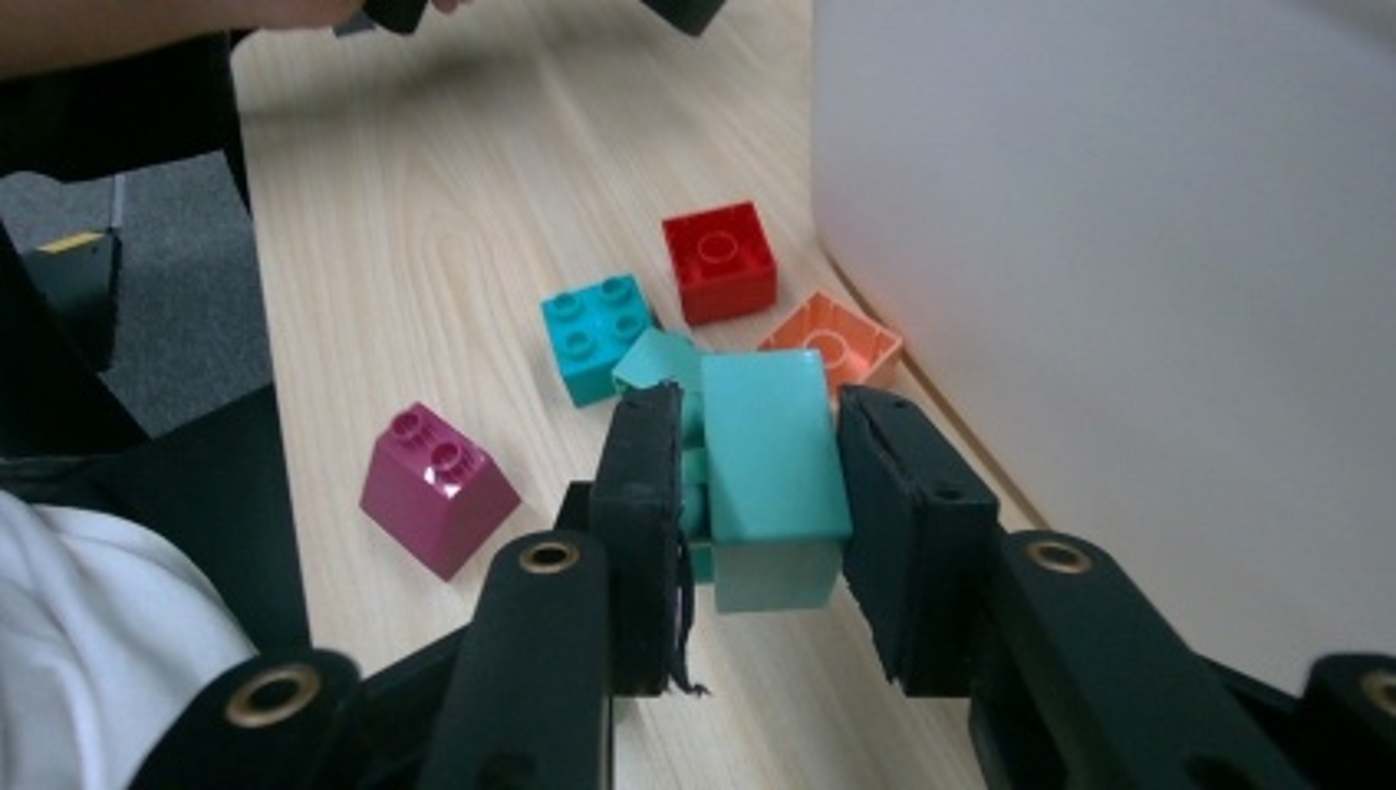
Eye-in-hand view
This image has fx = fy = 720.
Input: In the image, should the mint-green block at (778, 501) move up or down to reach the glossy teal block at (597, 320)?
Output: up
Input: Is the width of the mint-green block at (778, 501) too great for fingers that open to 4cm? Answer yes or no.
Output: no
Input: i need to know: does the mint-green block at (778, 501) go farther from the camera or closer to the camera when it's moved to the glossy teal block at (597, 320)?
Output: farther
